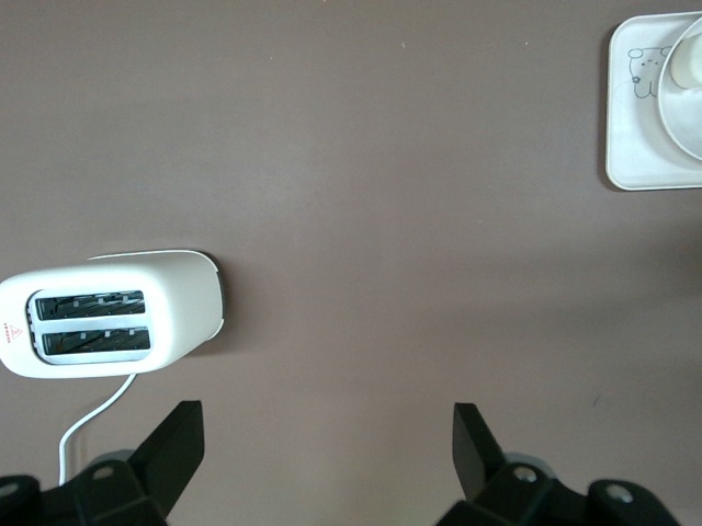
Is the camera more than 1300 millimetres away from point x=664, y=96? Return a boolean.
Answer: false
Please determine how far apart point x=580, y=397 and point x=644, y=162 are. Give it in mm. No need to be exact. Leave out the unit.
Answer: 341
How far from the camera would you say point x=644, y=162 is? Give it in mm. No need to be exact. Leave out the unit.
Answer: 572
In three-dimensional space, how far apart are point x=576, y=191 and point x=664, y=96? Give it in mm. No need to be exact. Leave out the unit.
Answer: 162
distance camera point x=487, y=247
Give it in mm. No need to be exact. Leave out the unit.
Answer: 598
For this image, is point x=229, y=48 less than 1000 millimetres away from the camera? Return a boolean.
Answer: true
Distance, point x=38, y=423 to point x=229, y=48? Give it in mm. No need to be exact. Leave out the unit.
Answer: 643
